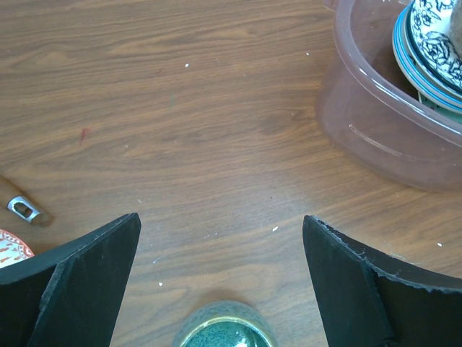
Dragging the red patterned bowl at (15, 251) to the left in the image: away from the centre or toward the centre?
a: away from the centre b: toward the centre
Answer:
a
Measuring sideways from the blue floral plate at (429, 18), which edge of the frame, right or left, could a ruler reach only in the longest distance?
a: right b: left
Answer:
b
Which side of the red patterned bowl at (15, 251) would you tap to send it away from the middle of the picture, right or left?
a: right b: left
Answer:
a
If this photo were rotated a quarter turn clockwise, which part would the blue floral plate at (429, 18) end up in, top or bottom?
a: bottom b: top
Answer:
a
